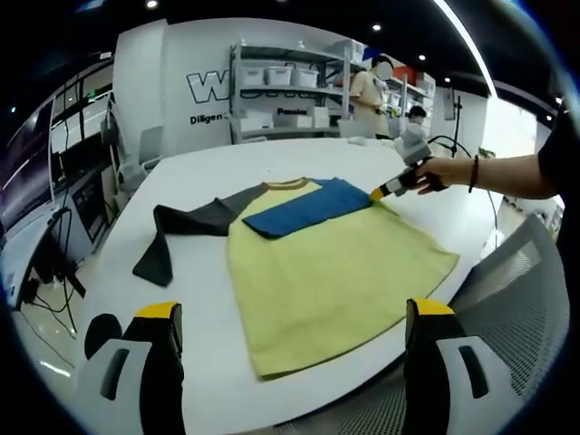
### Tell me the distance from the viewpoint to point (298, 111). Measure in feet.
Roughly 9.0 feet.

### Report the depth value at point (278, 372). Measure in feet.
0.5 feet from the camera.

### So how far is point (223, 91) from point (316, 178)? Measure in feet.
Around 8.1 feet, point to point.

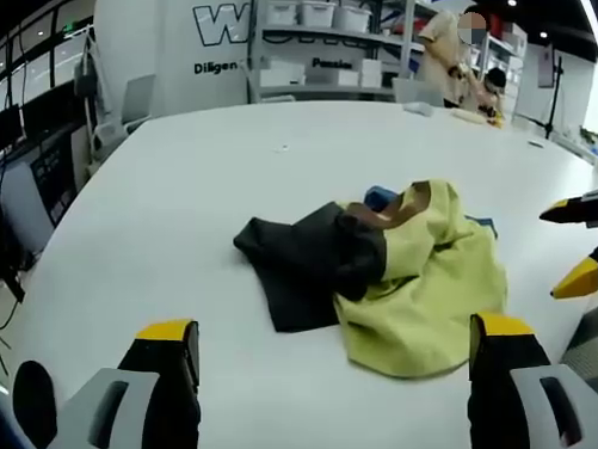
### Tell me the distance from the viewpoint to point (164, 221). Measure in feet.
Roughly 1.1 feet.

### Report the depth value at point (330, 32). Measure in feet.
5.6 feet from the camera.

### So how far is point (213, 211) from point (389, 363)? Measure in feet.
Around 0.9 feet, point to point.

